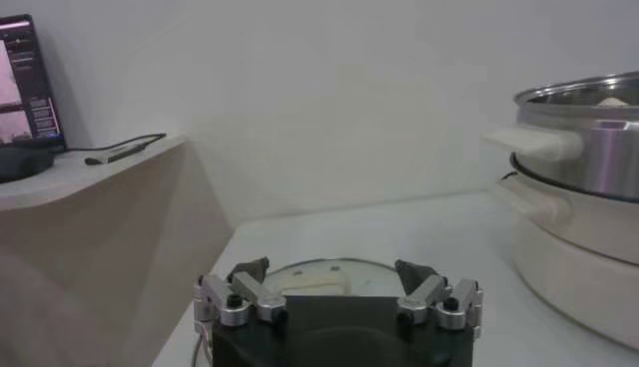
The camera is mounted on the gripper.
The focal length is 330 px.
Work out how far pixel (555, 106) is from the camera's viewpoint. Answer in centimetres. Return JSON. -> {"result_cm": 28.3}
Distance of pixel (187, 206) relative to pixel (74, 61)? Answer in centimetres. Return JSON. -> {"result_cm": 35.2}
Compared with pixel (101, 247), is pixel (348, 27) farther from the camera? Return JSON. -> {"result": false}
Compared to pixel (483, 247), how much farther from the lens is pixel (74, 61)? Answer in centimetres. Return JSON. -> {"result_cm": 14.6}
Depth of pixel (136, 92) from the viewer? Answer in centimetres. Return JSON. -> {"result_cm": 64.2}
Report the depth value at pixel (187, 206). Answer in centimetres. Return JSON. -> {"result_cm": 72.0}
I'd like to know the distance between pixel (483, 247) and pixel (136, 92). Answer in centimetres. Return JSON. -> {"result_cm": 68.3}
